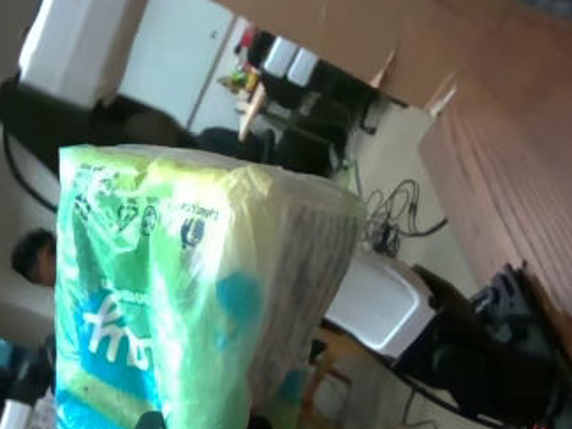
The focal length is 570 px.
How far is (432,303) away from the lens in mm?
430

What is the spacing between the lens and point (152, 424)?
8.3 centimetres

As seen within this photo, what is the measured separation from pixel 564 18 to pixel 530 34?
0.800 ft

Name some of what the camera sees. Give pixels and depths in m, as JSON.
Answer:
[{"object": "packet", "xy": [176, 308], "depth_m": 0.082}]

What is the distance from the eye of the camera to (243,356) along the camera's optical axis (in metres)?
0.080

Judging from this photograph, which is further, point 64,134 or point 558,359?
point 558,359

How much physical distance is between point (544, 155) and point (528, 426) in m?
0.312

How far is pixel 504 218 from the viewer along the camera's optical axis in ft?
2.235

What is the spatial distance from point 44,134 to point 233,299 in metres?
0.299

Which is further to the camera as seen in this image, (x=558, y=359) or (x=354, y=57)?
(x=354, y=57)

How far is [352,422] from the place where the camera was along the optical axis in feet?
7.711

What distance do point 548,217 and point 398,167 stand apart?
87.01 inches

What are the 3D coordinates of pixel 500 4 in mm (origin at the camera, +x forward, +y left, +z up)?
(881, -310, 307)

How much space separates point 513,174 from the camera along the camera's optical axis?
701 mm

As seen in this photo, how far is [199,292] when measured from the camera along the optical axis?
3.15 inches

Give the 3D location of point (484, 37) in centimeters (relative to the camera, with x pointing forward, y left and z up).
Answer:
(90.3, -29.5, 26.5)

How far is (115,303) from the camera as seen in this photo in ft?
0.339

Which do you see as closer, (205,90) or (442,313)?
(442,313)
